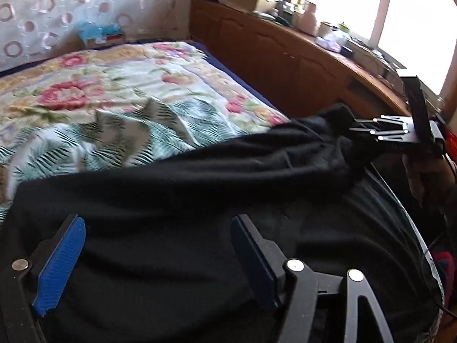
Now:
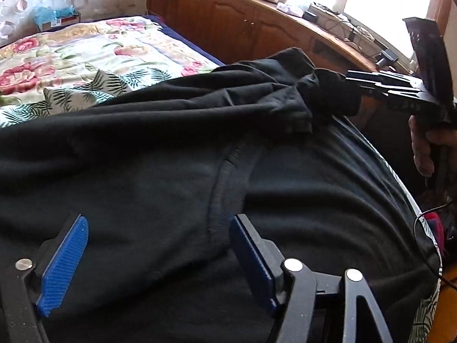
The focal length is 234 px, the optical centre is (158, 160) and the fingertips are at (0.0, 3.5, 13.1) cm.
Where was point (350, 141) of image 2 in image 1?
[378, 195]
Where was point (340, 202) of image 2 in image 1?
[363, 250]
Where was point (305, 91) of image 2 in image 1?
[345, 149]
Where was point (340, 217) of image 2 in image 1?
[360, 262]
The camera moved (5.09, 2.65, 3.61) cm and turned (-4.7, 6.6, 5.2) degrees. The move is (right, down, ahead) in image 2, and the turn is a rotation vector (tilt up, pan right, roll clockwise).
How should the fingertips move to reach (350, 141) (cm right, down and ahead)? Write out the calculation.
In image 1: (378, 195)
Lens distortion: too large to triangulate
Depth: about 20.7 cm
Right of the camera: about 22.8 cm
Down from the camera: about -2.1 cm
Offset = (right, down, depth) - fingertips = (22.8, -2.1, 20.7) - (0.0, 3.5, 13.1) = (22.8, -5.6, 7.6) cm
Between the fingers? no
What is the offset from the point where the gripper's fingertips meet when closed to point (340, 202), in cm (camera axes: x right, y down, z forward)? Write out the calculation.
In image 1: (363, 250)
Lens distortion: too large to triangulate
Depth: about 15.5 cm
Right of the camera: about 15.9 cm
Down from the camera: about 3.7 cm
Offset = (right, down, depth) - fingertips = (15.9, 3.7, 15.5) - (0.0, 3.5, 13.1) = (15.9, 0.2, 2.4) cm
Between the fingers? no
